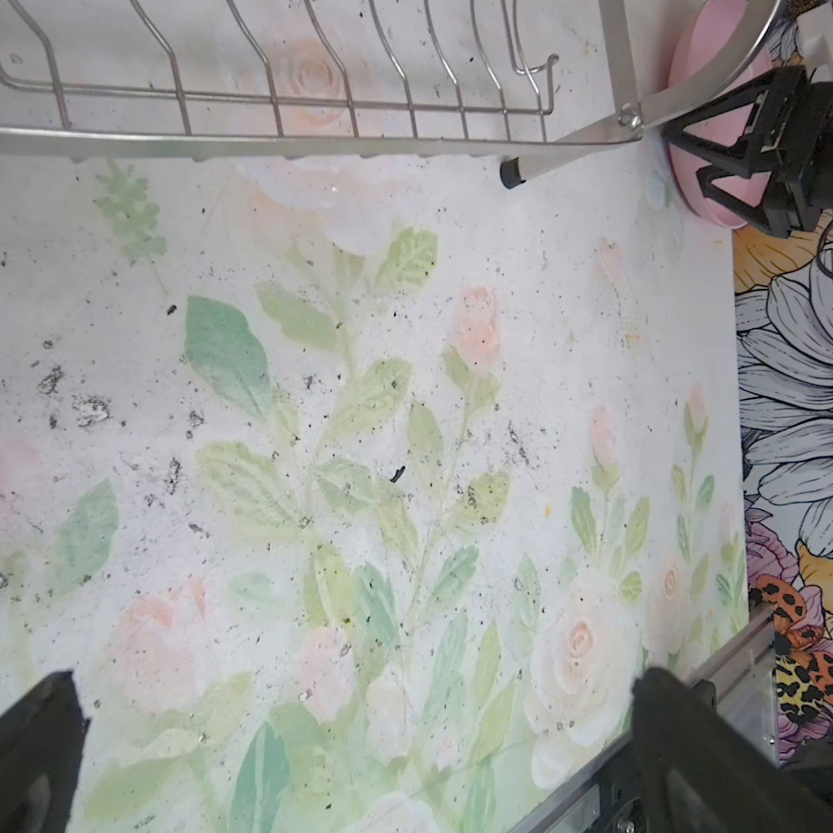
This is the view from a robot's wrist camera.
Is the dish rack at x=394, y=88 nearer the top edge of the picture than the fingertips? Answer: Yes.
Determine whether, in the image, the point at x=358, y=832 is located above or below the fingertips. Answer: In the image, the point at x=358, y=832 is below the fingertips.
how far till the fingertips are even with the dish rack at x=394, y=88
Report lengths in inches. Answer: 10.4 in forward.
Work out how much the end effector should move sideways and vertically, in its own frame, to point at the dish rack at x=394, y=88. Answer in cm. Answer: You'd move 2.1 cm right and 8.5 cm up.
